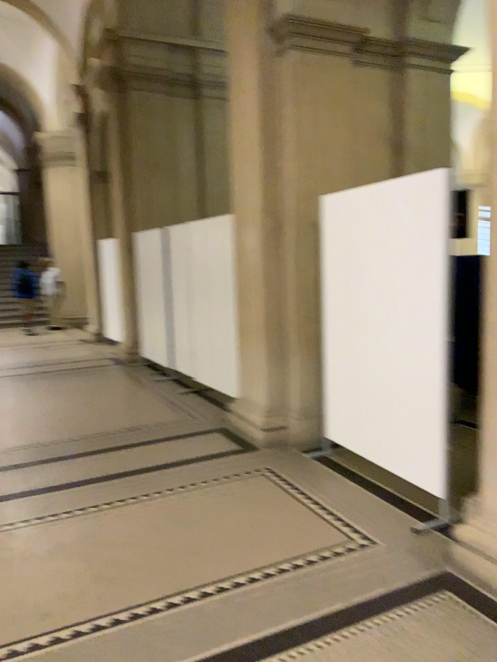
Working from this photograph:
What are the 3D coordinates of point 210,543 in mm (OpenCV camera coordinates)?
(-210, 1129, 2900)

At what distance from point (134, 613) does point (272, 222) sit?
2.90m

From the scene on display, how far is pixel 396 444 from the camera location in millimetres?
3363

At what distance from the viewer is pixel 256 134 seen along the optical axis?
423 cm

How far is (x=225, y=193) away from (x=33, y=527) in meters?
3.07

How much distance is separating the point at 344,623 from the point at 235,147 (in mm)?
3446

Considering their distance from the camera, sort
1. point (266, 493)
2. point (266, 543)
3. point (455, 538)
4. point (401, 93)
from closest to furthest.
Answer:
point (455, 538)
point (266, 543)
point (266, 493)
point (401, 93)

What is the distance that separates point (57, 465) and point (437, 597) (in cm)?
279

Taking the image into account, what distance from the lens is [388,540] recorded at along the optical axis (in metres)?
2.88

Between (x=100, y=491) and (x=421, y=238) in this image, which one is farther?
(x=100, y=491)

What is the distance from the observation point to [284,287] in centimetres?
432

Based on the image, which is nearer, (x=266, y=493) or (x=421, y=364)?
(x=421, y=364)

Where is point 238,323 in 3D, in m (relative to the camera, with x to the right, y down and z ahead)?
(-0.09, -0.05, 4.57)

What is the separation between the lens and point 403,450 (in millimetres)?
3301

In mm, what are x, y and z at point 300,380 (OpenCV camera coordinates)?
(400, 403, 4340)

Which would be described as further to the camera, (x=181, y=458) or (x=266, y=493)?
(x=181, y=458)

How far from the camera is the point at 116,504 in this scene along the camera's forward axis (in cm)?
340

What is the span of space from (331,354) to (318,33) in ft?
7.90

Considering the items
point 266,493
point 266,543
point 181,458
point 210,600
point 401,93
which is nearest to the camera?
point 210,600

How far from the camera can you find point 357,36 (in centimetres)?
432

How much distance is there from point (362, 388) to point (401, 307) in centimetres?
68

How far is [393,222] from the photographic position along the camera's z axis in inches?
126

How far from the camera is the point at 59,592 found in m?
2.51
